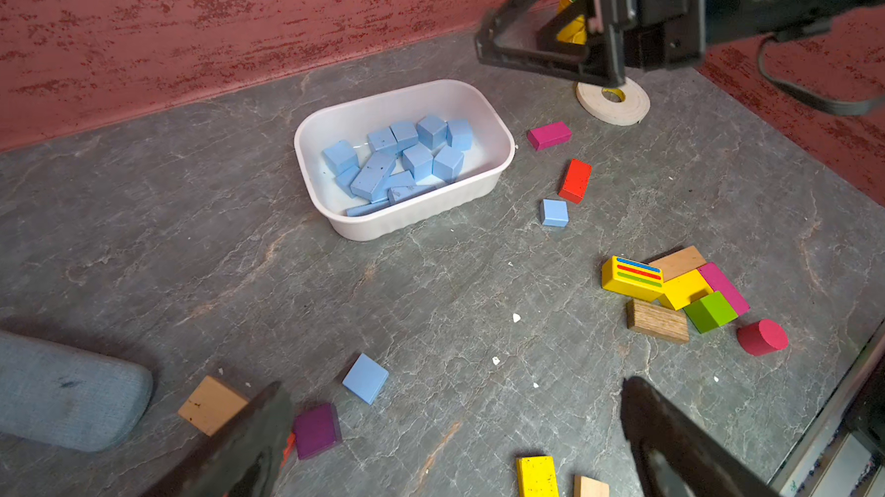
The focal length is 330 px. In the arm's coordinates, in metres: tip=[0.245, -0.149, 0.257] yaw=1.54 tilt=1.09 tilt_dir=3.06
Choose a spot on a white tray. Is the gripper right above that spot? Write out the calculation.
White tray: at (448, 98)
Spot straight below the gripper: (428, 439)
Error right in the picture ≈ 0.009 m
Error up in the picture ≈ 0.378 m
Picture right, in the arm's axes = (cos(yaw), sin(yaw)) = (cos(1.54), sin(1.54)) = (0.031, 1.000)
Picture up, in the arm's axes = (-sin(yaw), cos(yaw)) = (-1.000, 0.031)
Move = error right × picture right + error up × picture up = 0.009 × (0.031, 1.000) + 0.378 × (-1.000, 0.031) = (-0.378, 0.021) m
New position = tip + move = (0.245, -0.149) + (-0.378, 0.021) = (-0.133, -0.128) m
Distance to move = √((-0.378)² + 0.021²) = 0.379 m
Lined up (within 0.02 m)? 0.379 ≥ 0.02, so no
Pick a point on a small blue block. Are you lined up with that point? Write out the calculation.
Small blue block: at (365, 378)
Spot straight below the gripper: (428, 439)
Error right in the picture ≈ -0.059 m
Error up in the picture ≈ 0.043 m
Picture right, in the arm's axes = (cos(yaw), sin(yaw)) = (cos(1.54), sin(1.54)) = (0.031, 1.000)
Picture up, in the arm's axes = (-sin(yaw), cos(yaw)) = (-1.000, 0.031)
Move = error right × picture right + error up × picture up = -0.059 × (0.031, 1.000) + 0.043 × (-1.000, 0.031) = (-0.045, -0.058) m
New position = tip + move = (0.245, -0.149) + (-0.045, -0.058) = (0.200, -0.207) m
Distance to move = √((-0.045)² + (-0.058)²) = 0.073 m
Lined up (within 0.02 m)? 0.073 ≥ 0.02, so no
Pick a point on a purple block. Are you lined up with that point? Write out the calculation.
Purple block: at (316, 428)
Spot straight below the gripper: (428, 439)
Error right in the picture ≈ -0.091 m
Error up in the picture ≈ 0.005 m
Picture right, in the arm's axes = (cos(yaw), sin(yaw)) = (cos(1.54), sin(1.54)) = (0.031, 1.000)
Picture up, in the arm's axes = (-sin(yaw), cos(yaw)) = (-1.000, 0.031)
Move = error right × picture right + error up × picture up = -0.091 × (0.031, 1.000) + 0.005 × (-1.000, 0.031) = (-0.008, -0.091) m
New position = tip + move = (0.245, -0.149) + (-0.008, -0.091) = (0.237, -0.240) m
Distance to move = √((-0.008)² + (-0.091)²) = 0.091 m
Lined up (within 0.02 m)? 0.091 ≥ 0.02, so no
